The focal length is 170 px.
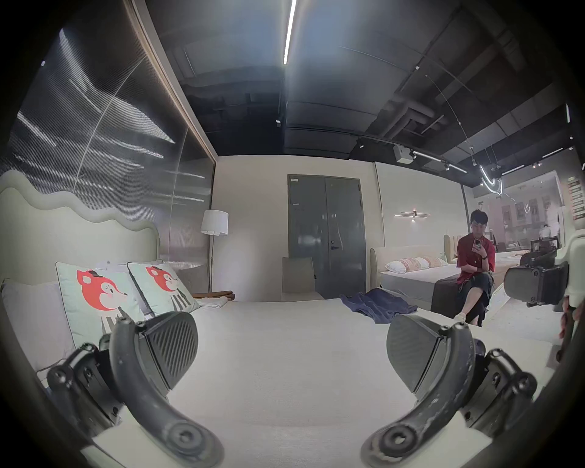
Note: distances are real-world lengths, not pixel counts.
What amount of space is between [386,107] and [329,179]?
1912 millimetres

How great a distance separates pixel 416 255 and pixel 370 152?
241.0cm

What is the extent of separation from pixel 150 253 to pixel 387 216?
3.74m

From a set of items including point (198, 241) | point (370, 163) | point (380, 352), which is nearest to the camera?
point (380, 352)

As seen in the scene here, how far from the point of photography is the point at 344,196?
314.4cm

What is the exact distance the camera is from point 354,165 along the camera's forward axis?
325.8 centimetres

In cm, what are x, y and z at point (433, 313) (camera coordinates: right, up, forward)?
(79.3, -44.4, 70.1)

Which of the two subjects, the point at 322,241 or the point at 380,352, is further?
the point at 322,241

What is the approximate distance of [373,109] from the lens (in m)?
1.81

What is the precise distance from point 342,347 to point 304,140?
9.782ft

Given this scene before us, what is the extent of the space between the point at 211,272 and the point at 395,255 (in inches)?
127.75

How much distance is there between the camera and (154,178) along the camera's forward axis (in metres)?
1.26

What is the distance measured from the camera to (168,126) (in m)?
1.33

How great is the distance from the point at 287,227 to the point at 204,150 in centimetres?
194.5

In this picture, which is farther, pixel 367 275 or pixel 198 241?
pixel 367 275

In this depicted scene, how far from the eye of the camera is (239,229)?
2837 millimetres

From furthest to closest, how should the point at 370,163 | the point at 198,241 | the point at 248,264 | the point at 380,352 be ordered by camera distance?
the point at 370,163, the point at 248,264, the point at 198,241, the point at 380,352

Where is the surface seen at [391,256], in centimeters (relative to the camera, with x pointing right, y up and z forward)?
(181.2, -39.3, 283.9)

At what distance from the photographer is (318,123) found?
7.427 ft

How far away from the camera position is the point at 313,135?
2.56 metres

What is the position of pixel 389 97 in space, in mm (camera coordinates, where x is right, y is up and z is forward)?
(1242, 1749, 1533)

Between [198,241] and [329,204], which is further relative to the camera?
[329,204]

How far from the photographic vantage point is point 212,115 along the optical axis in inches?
109.79
